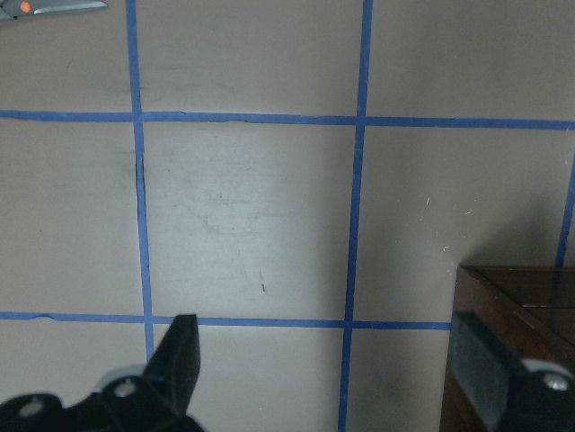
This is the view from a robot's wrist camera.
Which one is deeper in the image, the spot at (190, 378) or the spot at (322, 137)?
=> The spot at (322, 137).
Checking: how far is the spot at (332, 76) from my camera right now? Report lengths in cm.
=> 44.6 cm.
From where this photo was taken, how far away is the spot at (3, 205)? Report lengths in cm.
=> 46.9 cm.
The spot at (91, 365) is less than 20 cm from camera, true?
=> Nope.
